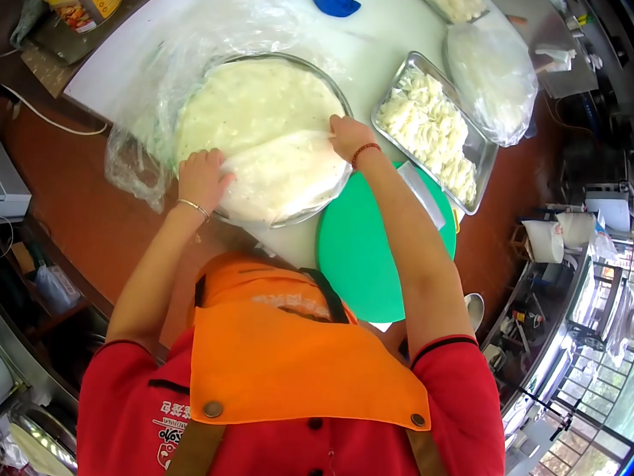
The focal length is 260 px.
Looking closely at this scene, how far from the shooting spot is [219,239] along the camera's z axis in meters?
1.373

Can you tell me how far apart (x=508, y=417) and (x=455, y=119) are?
164.4 centimetres

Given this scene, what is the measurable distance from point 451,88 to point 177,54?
0.794m

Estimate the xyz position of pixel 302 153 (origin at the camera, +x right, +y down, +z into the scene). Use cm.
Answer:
(-2.9, -17.9, 53.9)

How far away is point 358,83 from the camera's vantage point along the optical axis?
1.958 feet

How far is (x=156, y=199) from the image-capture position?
461mm

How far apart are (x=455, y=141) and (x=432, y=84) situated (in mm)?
192

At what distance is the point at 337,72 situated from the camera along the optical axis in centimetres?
58.7

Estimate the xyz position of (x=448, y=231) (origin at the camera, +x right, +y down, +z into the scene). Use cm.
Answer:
(36.9, -1.7, 67.2)

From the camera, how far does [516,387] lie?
114.8 centimetres

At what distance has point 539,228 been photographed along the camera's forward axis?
5.710ft

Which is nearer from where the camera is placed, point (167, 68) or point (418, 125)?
point (167, 68)

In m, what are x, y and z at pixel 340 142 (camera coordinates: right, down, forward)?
(0.047, -0.184, 0.488)

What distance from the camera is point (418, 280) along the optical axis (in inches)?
12.70

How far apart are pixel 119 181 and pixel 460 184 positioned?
0.865 metres

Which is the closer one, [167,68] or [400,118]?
[167,68]

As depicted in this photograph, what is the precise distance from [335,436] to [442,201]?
64.0 centimetres

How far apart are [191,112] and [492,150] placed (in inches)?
35.80

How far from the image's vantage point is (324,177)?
0.565 meters

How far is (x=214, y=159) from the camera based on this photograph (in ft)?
1.415
